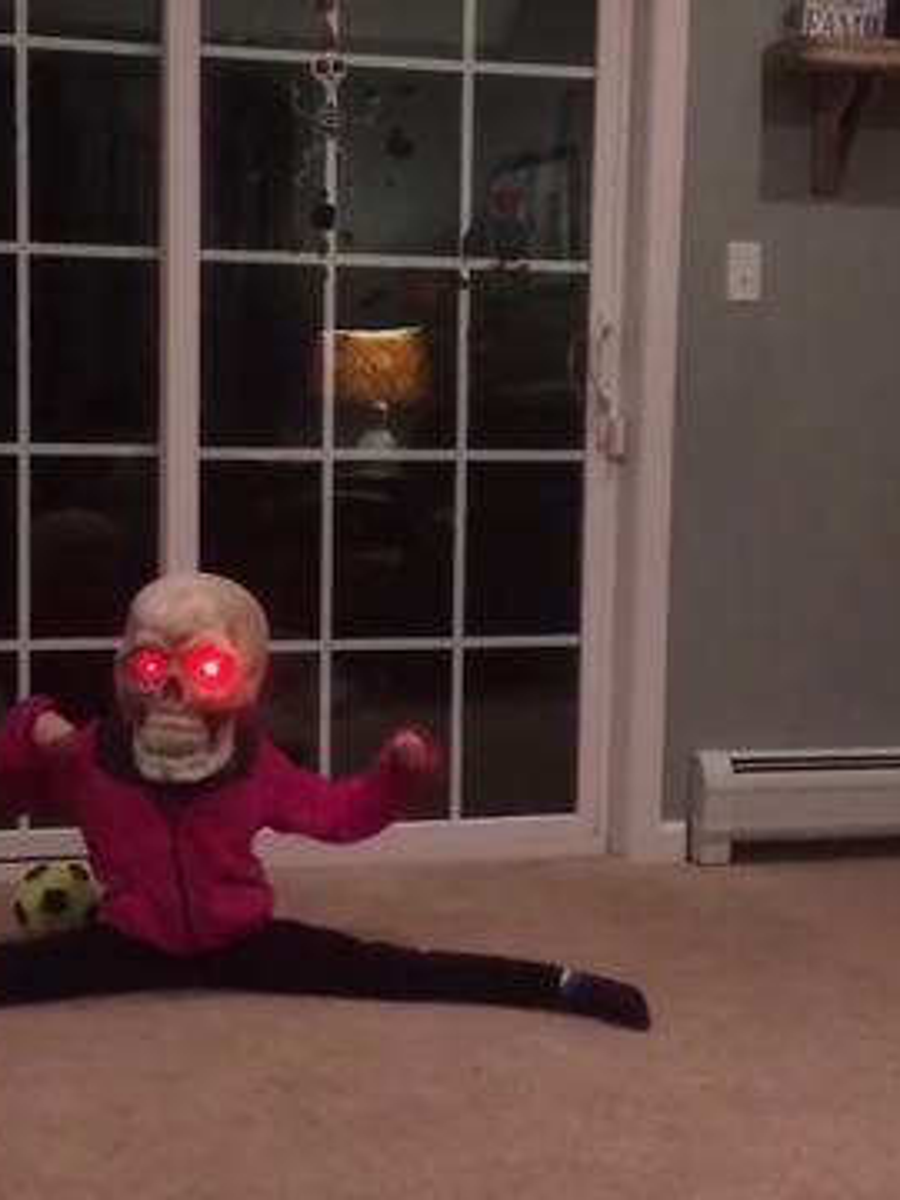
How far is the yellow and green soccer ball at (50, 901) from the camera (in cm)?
318.2
